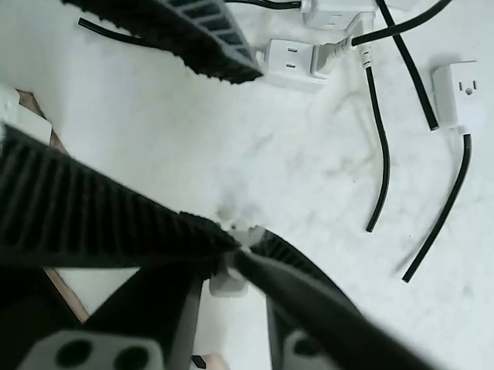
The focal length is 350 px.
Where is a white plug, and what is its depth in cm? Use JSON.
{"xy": [457, 84], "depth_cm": 26.8}
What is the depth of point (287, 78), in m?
0.272
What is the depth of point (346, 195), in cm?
27.1
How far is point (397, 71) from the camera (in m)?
0.285
